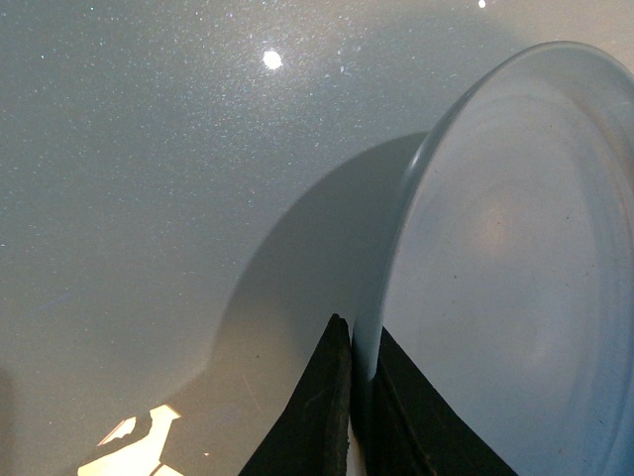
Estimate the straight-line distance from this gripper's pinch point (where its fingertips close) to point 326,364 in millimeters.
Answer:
24

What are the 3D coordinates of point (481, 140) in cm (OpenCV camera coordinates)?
(5.6, -3.4, 13.2)

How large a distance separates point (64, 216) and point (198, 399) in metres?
0.062

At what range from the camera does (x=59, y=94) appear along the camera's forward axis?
9.9 centimetres

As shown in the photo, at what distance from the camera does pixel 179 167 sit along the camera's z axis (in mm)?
112

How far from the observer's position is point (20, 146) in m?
0.096

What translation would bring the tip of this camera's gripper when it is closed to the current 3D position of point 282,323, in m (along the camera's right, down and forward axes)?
(-0.019, 0.004, 0.024)

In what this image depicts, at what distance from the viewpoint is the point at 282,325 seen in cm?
12.6

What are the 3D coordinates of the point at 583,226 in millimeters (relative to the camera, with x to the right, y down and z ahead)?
(116, -7, 169)

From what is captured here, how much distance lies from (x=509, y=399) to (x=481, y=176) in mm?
83

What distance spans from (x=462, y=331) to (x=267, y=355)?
0.063 meters

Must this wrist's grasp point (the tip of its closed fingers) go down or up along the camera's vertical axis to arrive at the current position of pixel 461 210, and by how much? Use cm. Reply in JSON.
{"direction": "up", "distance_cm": 3.2}

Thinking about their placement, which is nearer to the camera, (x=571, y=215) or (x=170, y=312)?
(x=170, y=312)

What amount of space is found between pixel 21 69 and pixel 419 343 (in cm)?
12.8

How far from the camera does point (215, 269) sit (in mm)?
117

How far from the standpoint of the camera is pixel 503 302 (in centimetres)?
14.1

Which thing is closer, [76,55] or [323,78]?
[76,55]

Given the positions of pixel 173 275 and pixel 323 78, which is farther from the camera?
pixel 323 78

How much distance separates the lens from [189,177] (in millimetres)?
113

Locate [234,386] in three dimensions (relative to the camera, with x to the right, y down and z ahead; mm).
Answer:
(-25, 44, 120)

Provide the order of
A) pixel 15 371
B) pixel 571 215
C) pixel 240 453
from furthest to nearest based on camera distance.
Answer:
pixel 571 215 > pixel 240 453 > pixel 15 371

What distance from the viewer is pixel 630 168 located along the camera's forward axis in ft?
0.558

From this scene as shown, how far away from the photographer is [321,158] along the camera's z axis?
0.429 feet

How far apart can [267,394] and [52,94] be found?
0.337ft

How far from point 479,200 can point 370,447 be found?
9.1 cm

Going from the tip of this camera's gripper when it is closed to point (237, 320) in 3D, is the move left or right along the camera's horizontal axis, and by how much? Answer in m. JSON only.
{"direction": "left", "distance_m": 0.033}

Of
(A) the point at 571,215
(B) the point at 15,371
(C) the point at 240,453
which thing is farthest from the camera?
(A) the point at 571,215
